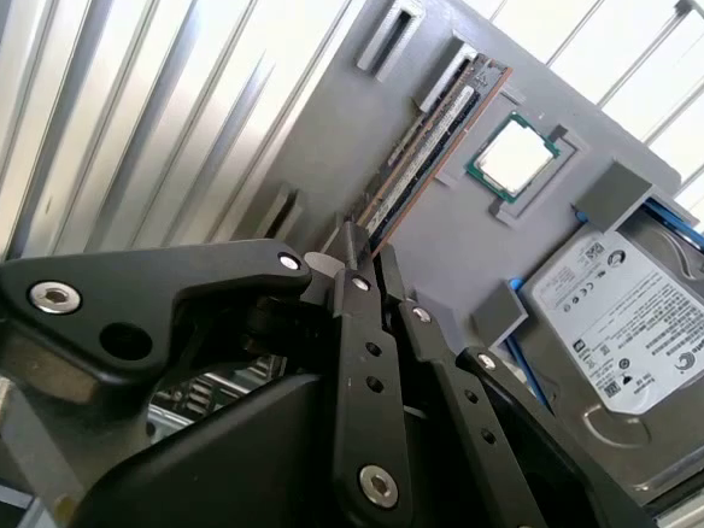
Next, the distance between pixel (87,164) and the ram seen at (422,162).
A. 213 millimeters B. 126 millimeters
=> A.
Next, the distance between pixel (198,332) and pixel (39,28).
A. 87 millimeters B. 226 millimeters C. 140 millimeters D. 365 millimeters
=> B.
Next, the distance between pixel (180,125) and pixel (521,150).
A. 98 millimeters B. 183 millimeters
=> B.
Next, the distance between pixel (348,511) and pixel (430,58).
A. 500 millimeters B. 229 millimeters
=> B.
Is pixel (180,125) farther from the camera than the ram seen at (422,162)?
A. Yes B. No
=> A.
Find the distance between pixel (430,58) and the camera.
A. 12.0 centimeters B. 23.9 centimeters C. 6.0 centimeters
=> B.
